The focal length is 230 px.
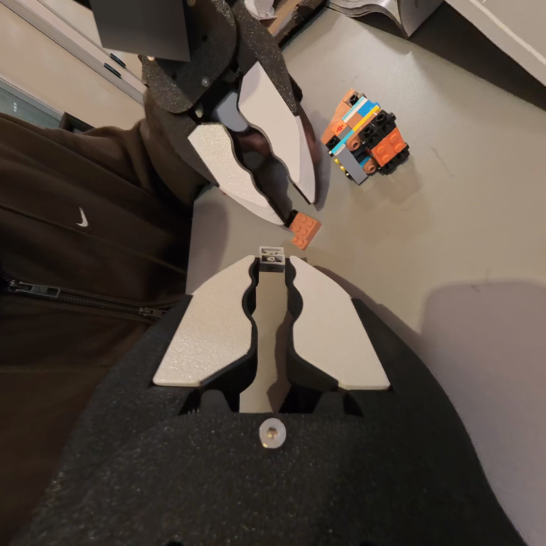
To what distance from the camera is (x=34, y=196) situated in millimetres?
242

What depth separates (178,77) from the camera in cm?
15.4

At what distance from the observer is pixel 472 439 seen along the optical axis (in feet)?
0.295

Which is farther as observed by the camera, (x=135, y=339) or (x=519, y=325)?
(x=135, y=339)

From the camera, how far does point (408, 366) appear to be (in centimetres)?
6.9

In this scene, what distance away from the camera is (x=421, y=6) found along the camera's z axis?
155mm

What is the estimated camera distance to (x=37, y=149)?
266mm

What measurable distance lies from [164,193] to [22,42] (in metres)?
3.086

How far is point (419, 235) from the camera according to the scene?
125 mm

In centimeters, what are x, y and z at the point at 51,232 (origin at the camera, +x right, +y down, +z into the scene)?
(-22.9, -4.2, 23.7)

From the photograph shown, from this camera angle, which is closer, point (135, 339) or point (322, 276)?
point (322, 276)

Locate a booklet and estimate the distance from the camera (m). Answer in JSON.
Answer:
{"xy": [392, 12], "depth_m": 0.165}

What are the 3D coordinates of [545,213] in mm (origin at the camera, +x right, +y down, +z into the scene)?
(112, -24, 94)

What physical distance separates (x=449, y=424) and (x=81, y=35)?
3.809m

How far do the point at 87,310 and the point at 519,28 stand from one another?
1.176ft

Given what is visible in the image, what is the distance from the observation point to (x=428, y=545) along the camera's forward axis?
37 mm

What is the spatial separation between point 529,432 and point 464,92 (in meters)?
0.168

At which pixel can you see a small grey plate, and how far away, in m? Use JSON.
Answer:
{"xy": [272, 258], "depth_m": 0.141}

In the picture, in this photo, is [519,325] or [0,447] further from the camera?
[0,447]
